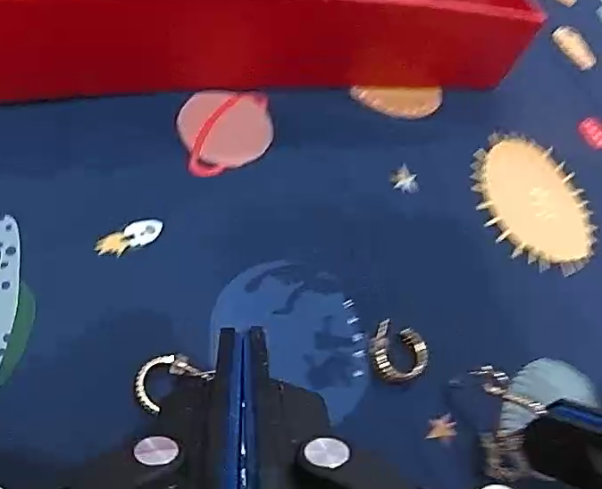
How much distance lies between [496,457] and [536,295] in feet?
0.22

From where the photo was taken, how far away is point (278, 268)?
6.91 inches

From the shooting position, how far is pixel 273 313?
0.17 m

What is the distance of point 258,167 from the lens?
19.2 cm

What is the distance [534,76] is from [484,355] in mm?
181

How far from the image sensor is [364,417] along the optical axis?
0.16m

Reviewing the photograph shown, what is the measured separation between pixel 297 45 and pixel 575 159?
0.16 meters

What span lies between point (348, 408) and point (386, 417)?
0.50 inches

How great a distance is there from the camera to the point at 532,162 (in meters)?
0.24

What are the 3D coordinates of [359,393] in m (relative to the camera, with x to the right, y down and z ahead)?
(0.018, 0.046, 0.165)

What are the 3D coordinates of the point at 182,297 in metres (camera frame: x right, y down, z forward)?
(-0.035, 0.016, 0.161)

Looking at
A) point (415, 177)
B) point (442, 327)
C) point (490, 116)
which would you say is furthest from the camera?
point (490, 116)

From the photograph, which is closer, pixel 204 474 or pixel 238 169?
pixel 204 474

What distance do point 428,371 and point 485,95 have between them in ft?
0.49

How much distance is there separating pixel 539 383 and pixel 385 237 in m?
0.08

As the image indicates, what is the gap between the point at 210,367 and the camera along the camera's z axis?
0.15 m

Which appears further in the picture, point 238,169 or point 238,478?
point 238,169

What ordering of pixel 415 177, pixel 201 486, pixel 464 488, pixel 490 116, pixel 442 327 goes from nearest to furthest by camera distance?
pixel 201 486 < pixel 464 488 < pixel 442 327 < pixel 415 177 < pixel 490 116

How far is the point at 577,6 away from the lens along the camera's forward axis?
374mm

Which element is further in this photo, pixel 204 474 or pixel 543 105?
pixel 543 105

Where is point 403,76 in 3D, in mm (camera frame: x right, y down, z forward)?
(46, -73, 230)

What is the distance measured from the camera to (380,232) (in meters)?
0.20

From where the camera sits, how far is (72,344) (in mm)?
143
